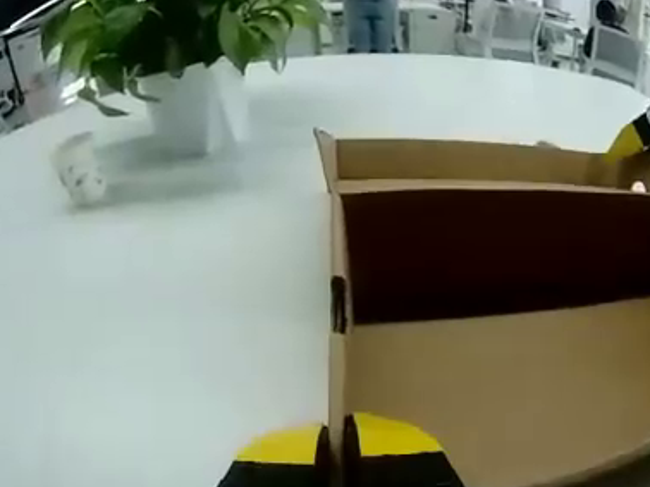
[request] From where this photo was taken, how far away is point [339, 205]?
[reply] 18.9 cm
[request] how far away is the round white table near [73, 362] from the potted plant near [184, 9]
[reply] 36.0 cm
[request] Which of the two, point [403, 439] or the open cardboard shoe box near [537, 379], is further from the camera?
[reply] the open cardboard shoe box near [537, 379]
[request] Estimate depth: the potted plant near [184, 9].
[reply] 31.4 cm
